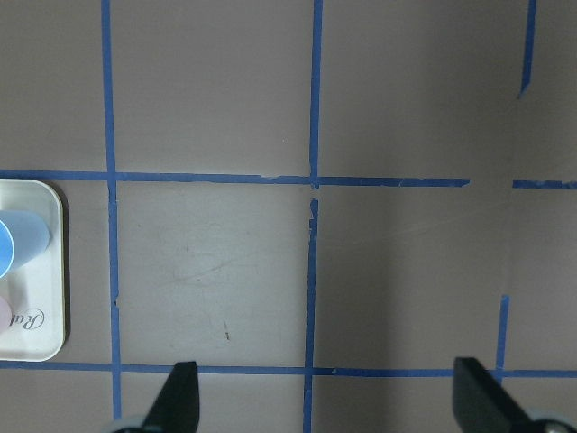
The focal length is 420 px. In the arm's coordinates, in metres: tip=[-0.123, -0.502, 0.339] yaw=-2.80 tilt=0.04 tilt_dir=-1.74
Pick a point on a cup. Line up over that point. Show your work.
Cup: at (24, 234)
Spot straight below the gripper: (298, 242)
Gap right in the image: about -0.292 m
Gap up in the image: about 0.022 m
Image right, in the arm's axes = (cos(yaw), sin(yaw)) = (cos(-2.80), sin(-2.80)) = (-0.942, -0.335)
Image up, in the arm's axes = (-sin(yaw), cos(yaw)) = (0.335, -0.942)
Move = gap right * image right + gap up * image up = -0.292 * (-0.942, -0.335) + 0.022 * (0.335, -0.942) = (0.282, 0.077) m
New position = tip + move = (-0.123, -0.502) + (0.282, 0.077) = (0.159, -0.425) m
Distance to move = sqrt(0.282^2 + 0.077^2) = 0.292 m
Lined up to begin with (within 0.02 m)? 0.292 >= 0.02, so no
